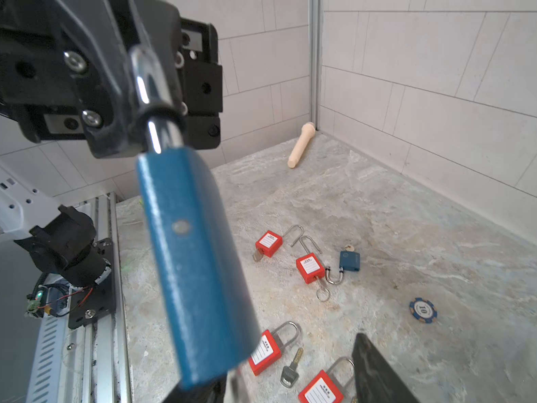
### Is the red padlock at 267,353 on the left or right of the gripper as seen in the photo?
left

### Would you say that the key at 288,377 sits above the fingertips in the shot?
No.

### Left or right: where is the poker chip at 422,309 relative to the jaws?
right

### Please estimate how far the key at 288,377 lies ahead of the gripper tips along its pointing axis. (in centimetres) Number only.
13.7

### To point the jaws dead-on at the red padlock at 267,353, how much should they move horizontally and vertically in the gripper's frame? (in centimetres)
left 2.1; down 22.3

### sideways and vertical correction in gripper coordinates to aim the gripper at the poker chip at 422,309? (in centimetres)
right 23.0; down 20.4

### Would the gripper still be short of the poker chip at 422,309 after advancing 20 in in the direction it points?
No.

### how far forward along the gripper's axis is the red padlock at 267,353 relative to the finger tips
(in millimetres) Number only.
156

